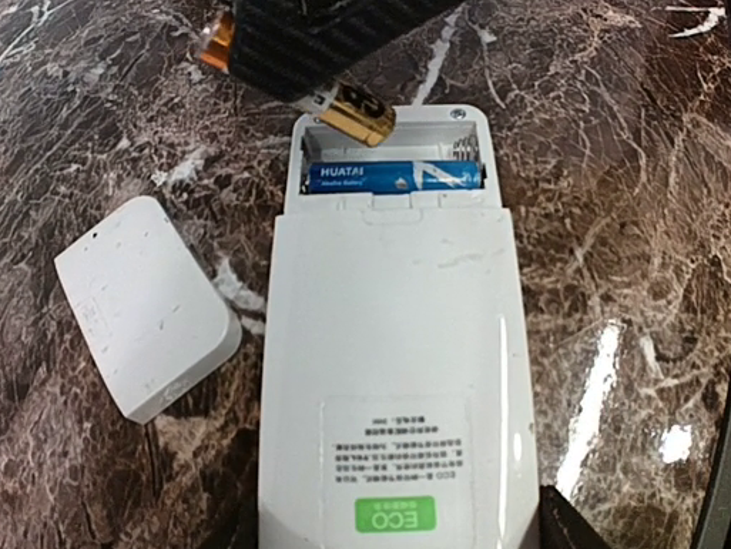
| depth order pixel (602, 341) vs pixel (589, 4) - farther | pixel (589, 4) |
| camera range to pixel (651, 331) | 4.3 inches |
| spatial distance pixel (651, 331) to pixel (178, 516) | 4.9 inches |
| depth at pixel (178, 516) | 4.0 inches |
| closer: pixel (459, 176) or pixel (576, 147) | pixel (459, 176) |
